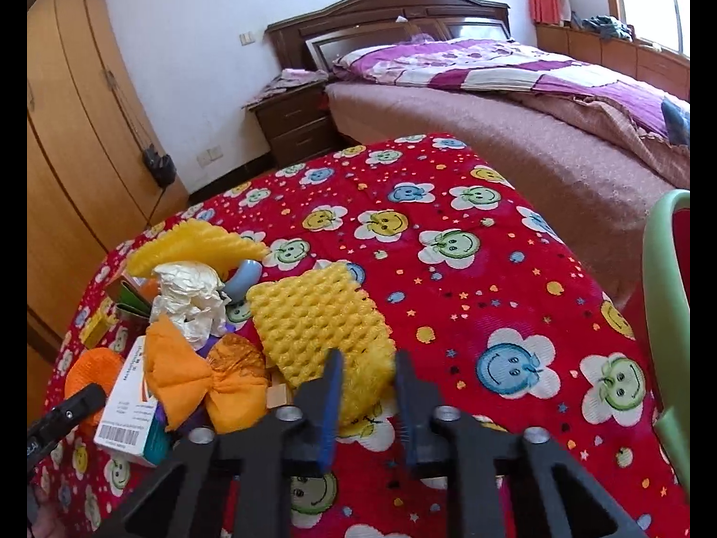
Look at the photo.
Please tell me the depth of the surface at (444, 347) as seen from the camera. 5.0in
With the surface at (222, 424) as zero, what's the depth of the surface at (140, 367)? 1.4in
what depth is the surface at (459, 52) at 51.8in
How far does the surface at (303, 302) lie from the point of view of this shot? 5.6in
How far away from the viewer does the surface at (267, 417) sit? 2.9in
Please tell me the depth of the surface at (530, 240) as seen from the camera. 6.2in
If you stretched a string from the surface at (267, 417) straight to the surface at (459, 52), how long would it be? 75.9in
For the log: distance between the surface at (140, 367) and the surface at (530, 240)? 10.1in
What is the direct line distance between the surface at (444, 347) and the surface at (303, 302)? 2.8in
